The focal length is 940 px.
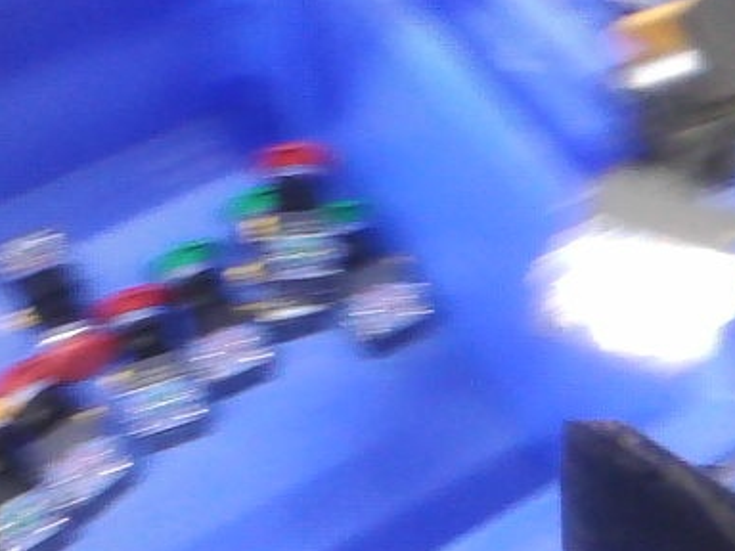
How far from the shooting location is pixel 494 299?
16.26 inches

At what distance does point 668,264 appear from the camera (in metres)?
0.20

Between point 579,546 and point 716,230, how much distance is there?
11.4 cm

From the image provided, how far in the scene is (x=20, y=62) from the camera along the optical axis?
1.426 feet

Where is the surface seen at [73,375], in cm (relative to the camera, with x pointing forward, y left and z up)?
(45.4, 14.5, -5.0)

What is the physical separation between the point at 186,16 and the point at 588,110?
214 mm

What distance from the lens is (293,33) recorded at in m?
0.47

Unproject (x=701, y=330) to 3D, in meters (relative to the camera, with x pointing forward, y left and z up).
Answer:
(0.202, -0.068, -0.011)

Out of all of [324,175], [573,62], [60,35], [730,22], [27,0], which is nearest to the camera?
[730,22]

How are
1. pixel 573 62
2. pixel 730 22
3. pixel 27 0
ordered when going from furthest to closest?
1. pixel 27 0
2. pixel 573 62
3. pixel 730 22

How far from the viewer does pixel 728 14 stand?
0.628ft

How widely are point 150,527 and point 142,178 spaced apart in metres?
0.20

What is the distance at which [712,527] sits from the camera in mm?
83

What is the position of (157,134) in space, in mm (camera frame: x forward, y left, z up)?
(538, 122, 82)

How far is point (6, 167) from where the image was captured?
488mm

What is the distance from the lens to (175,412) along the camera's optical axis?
434 mm

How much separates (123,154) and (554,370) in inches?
10.96

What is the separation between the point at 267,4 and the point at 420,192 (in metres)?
0.14

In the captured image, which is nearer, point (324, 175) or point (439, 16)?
point (439, 16)

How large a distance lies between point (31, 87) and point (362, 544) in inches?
10.73

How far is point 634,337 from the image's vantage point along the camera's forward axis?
7.98 inches

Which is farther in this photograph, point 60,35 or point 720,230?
point 60,35

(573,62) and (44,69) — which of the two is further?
(44,69)
